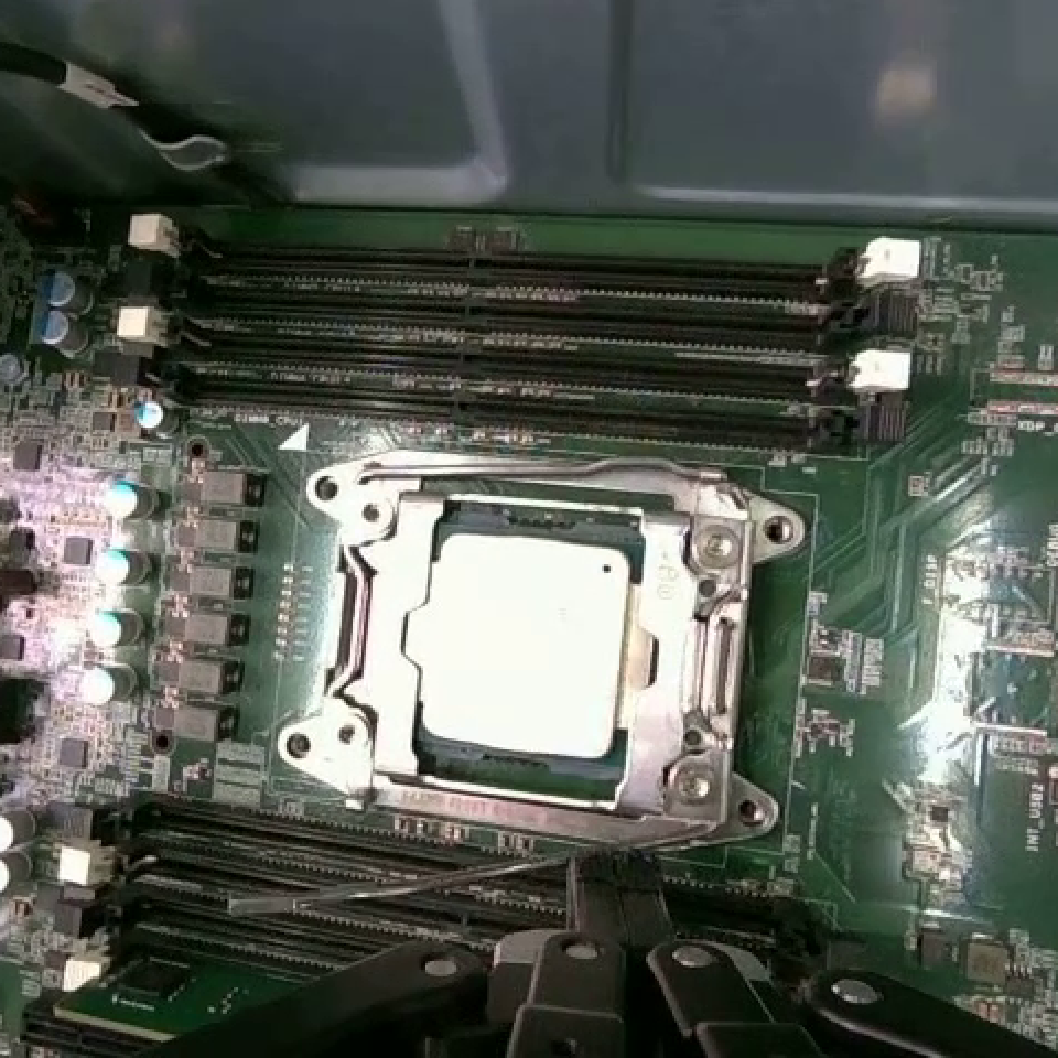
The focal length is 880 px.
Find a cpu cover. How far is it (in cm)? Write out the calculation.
Position in the image: (710, 640)
Edge pixels: (338, 626), (742, 664)
Size in the image = √((742 − 338)² + (664 − 626)²) = 406 px
Actual size ≈ 8.1 cm
Depth = focal length × actual size / size in the image = 880 × 8.1 / 406 = 17.6 cm
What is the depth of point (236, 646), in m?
0.192
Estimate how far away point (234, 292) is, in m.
0.193
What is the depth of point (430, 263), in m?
0.187
